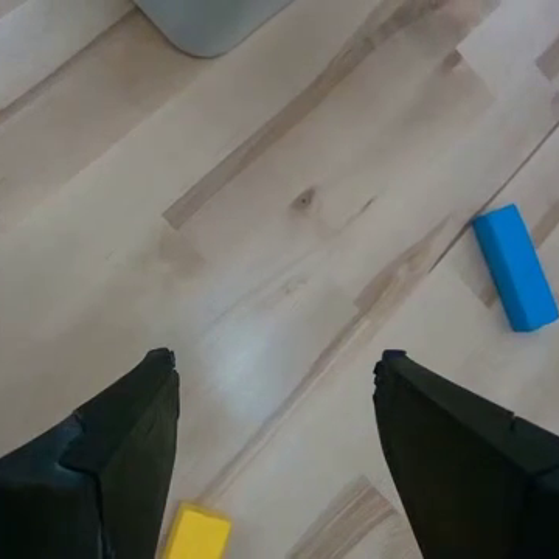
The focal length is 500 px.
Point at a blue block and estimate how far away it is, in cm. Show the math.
Location: (510, 255)
Edge pixels: (494, 212), (538, 326)
Size in the image = sqrt((538 - 494)**2 + (326 - 212)**2) = 122 px
Physical size ~ 7.3 cm
Distance from the camera = focal length * physical size / size in the image = 500 * 7.3 / 122 = 29.9 cm
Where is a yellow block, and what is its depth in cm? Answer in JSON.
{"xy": [199, 536], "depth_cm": 23.8}
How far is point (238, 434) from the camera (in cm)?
26.4
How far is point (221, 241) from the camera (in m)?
0.274
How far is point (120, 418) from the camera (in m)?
0.073
